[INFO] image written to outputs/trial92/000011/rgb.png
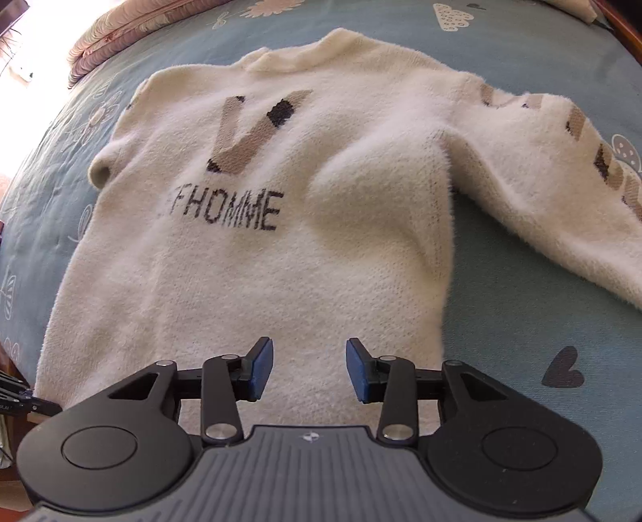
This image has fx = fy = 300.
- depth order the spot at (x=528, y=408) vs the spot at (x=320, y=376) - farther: The spot at (x=320, y=376)
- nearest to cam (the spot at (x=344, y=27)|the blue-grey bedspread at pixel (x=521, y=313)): The blue-grey bedspread at pixel (x=521, y=313)
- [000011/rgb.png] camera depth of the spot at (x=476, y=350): 18.7 centimetres
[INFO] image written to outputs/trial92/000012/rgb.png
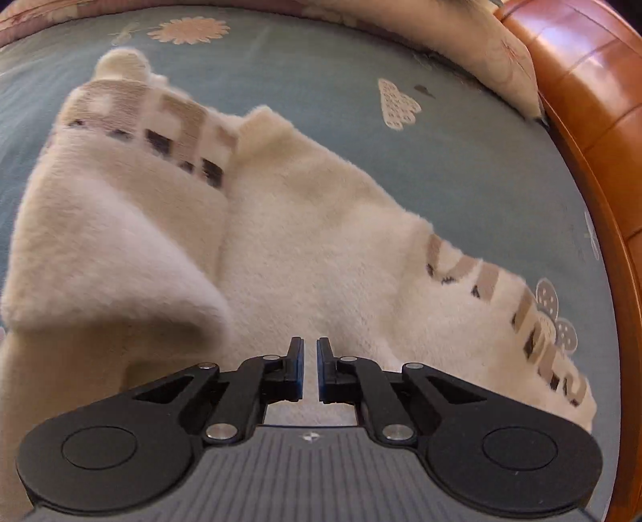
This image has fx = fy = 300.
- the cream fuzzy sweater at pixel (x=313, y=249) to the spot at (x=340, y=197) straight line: 5.4 centimetres
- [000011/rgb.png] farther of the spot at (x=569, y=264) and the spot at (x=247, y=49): The spot at (x=247, y=49)
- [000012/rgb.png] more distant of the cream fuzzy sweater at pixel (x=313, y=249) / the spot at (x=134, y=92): The cream fuzzy sweater at pixel (x=313, y=249)
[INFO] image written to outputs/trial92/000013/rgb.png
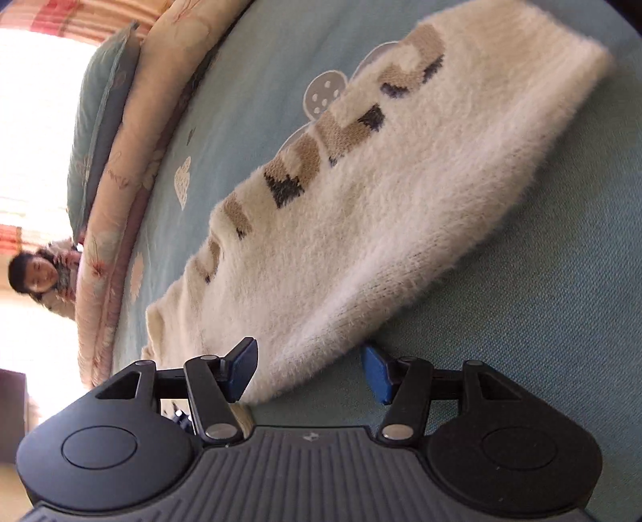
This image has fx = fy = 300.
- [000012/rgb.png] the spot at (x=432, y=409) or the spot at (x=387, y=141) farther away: The spot at (x=387, y=141)
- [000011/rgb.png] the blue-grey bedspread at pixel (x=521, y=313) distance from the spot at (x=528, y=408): 16.1 centimetres
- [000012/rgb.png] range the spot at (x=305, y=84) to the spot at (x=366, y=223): 23.1 centimetres
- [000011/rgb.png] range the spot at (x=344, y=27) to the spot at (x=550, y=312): 47.8 centimetres
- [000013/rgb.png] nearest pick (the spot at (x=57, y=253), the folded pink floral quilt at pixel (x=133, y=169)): The folded pink floral quilt at pixel (x=133, y=169)
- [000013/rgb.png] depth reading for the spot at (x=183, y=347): 33.7 centimetres
